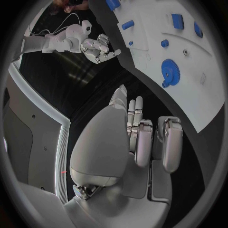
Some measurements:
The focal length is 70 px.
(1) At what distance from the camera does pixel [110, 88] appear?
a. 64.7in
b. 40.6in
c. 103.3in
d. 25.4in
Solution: b. 40.6in
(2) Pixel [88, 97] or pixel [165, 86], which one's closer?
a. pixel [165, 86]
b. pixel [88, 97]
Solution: a. pixel [165, 86]
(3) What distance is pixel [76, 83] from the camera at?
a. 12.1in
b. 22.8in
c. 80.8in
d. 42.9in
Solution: d. 42.9in
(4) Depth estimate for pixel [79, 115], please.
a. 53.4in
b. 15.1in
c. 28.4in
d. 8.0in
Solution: a. 53.4in
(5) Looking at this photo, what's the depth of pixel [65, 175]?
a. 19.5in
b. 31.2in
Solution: b. 31.2in
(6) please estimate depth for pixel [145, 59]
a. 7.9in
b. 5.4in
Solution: a. 7.9in
